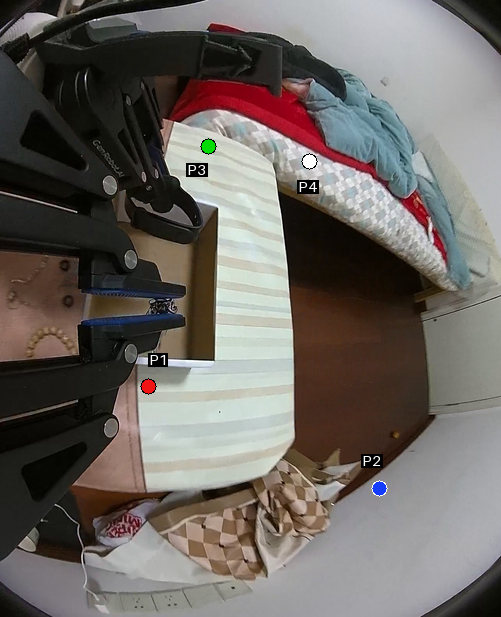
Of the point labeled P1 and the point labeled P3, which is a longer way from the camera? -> point labeled P3
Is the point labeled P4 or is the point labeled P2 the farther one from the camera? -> point labeled P2
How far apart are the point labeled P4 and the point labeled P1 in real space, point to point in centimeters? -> 59.9
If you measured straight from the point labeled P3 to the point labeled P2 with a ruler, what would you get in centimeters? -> 143.6
